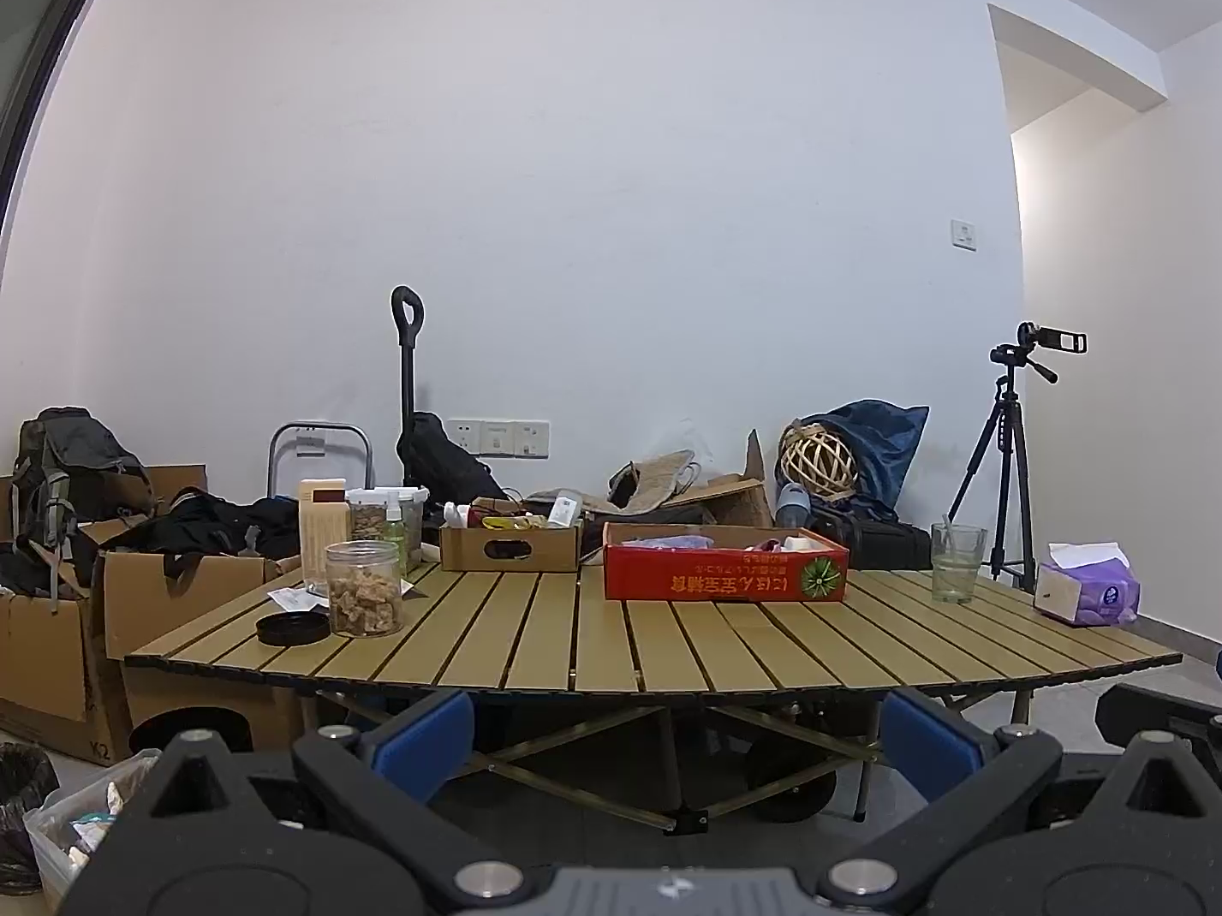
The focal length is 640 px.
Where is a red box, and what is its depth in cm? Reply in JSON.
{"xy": [724, 573], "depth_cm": 82.3}
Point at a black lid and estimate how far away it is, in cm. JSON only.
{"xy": [293, 627], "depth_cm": 57.5}
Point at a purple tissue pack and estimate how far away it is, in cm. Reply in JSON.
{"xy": [1088, 594], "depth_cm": 70.8}
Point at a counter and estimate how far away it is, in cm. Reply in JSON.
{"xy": [599, 636], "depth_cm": 67.0}
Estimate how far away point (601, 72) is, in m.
1.409
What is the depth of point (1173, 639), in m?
1.949
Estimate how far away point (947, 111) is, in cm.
155.7
